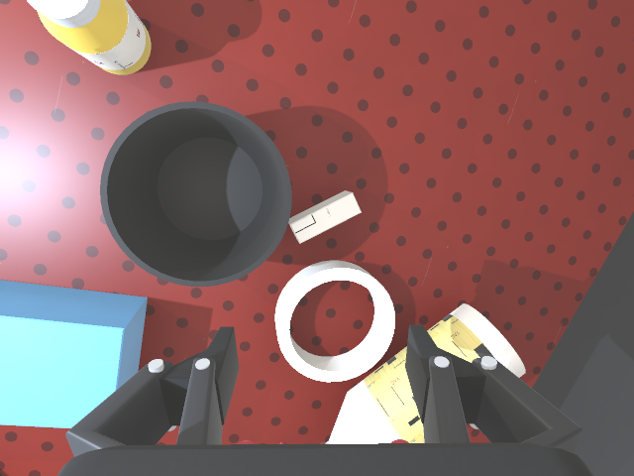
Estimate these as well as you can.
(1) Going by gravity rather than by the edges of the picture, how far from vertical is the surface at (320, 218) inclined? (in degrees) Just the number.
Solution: 90
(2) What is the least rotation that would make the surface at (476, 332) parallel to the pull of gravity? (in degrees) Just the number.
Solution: 35
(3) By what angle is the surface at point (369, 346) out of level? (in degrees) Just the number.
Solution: 89
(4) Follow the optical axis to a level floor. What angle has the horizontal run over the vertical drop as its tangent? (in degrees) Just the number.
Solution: 15
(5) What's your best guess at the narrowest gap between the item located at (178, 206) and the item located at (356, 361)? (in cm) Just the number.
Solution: 5
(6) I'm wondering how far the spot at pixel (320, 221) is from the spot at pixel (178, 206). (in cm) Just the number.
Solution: 10
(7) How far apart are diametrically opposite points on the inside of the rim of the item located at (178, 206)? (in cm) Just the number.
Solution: 10
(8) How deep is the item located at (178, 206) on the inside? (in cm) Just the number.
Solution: 7
